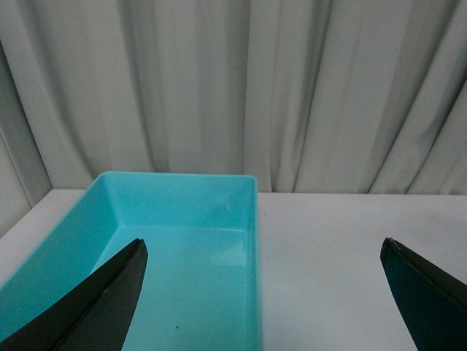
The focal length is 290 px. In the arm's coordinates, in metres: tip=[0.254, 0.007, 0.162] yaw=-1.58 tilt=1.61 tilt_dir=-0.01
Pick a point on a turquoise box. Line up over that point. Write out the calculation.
Turquoise box: at (109, 241)
Going straight down, the gripper lands: below the image
Error right in the image ≈ -0.203 m
Error up in the image ≈ 0.287 m
Image right, in the arm's axes = (cos(yaw), sin(yaw)) = (cos(-1.58), sin(-1.58)) = (-0.009, -1.000)
Image up, in the arm's axes = (-sin(yaw), cos(yaw)) = (1.000, -0.009)
Move = error right × image right + error up × image up = -0.203 × (-0.009, -1.000) + 0.287 × (1.000, -0.009) = (0.289, 0.200) m
New position = tip + move = (0.254, 0.007) + (0.289, 0.200) = (0.543, 0.207) m
Distance to move = √(0.289² + 0.200²) = 0.351 m
Already lined up (within 0.02 m)? 0.351 ≥ 0.02, so no
